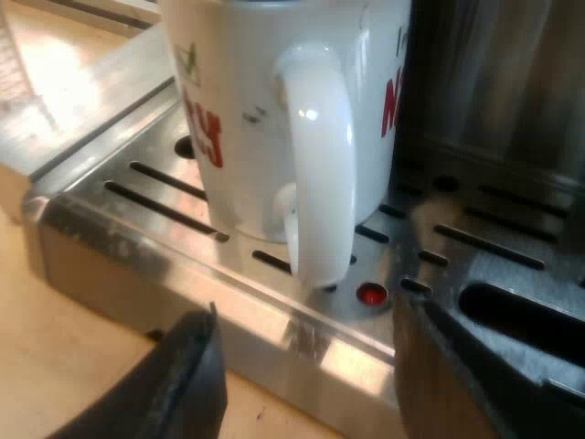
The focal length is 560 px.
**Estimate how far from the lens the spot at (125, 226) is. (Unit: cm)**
22.0 cm

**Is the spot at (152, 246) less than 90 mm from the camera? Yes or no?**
no

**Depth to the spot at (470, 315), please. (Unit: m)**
0.201 m

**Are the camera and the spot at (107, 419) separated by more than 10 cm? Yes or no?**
no

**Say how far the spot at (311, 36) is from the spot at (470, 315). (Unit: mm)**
112 mm

